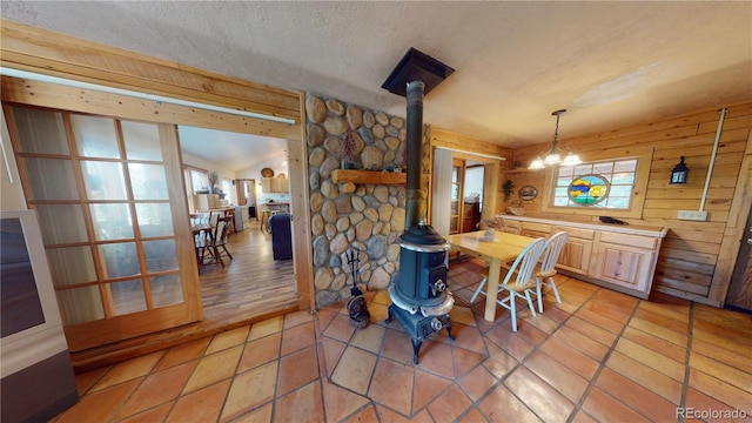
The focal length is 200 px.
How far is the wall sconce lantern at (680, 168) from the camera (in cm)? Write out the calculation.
Edge pixels: (683, 155), (677, 184)
True span: about 33.6 cm
Apparent span = sqrt((683 - 677)^2 + (184 - 155)^2) = 30 px
Distance = focal length * true span / apparent span = 200 * 33.6 / 30 = 224.0 cm
